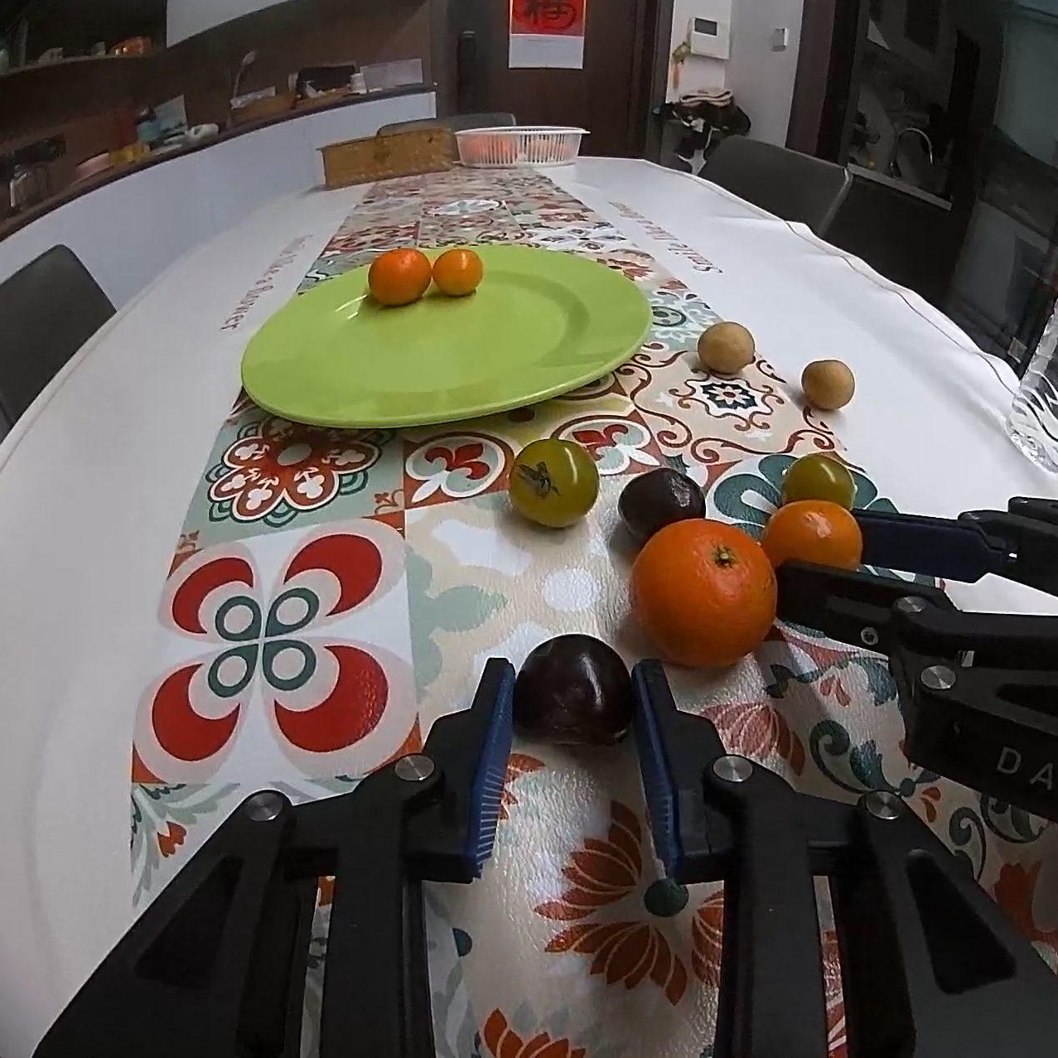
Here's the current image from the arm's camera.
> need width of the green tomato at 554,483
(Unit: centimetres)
About 2.9 centimetres
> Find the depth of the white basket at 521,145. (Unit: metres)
About 0.721 metres
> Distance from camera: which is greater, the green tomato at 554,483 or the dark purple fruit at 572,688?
The green tomato
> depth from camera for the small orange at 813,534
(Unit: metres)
About 0.138 metres
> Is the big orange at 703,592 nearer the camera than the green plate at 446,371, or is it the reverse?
The big orange
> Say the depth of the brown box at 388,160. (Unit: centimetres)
About 71.2 centimetres
